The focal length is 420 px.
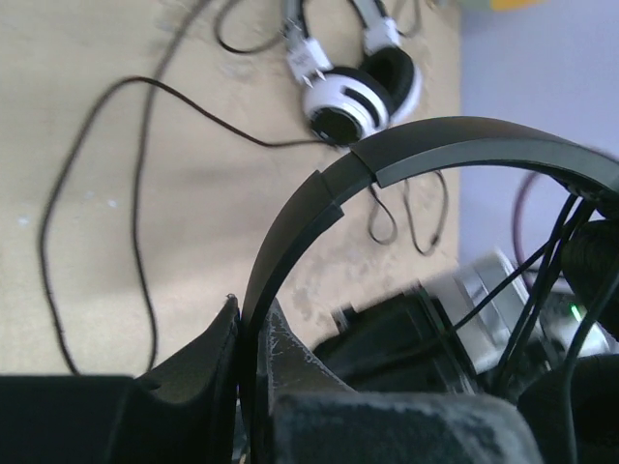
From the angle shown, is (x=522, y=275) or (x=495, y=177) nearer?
(x=522, y=275)

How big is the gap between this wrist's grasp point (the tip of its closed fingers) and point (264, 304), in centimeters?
4.0

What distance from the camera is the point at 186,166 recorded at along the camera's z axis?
40.9cm

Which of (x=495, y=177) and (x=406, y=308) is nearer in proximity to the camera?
(x=406, y=308)

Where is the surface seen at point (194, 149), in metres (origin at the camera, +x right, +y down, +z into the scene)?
(-0.116, -0.084, 0.413)

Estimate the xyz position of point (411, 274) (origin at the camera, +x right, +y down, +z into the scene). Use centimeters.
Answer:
(16.9, 7.1, 71.0)

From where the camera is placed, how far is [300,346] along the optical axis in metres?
0.102

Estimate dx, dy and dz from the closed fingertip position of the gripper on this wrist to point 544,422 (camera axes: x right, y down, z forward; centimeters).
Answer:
(10.5, 4.4, 1.2)

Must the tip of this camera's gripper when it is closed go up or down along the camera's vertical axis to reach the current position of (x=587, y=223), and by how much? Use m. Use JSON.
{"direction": "up", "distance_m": 0.029}

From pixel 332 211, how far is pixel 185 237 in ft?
1.122

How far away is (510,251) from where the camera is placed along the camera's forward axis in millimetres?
783

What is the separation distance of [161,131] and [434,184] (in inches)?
19.49

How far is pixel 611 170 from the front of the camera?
0.109 metres

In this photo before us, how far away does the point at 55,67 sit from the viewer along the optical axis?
12.62 inches

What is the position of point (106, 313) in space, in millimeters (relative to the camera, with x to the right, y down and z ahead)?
(-186, 75, 367)

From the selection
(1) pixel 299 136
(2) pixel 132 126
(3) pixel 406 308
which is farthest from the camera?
(1) pixel 299 136

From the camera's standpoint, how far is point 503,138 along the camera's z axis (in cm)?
10.1

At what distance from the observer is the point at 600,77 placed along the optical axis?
654 mm

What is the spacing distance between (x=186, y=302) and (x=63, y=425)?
411 mm

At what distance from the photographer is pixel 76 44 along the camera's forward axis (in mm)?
330

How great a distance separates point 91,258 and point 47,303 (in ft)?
0.164

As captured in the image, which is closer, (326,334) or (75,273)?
(75,273)

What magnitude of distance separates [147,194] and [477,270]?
293 mm

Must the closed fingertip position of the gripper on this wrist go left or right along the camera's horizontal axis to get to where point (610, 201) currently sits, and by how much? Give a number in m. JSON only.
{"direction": "right", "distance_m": 0.098}

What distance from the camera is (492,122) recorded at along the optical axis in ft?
0.354

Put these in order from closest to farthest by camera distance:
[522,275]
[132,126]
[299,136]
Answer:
1. [522,275]
2. [132,126]
3. [299,136]
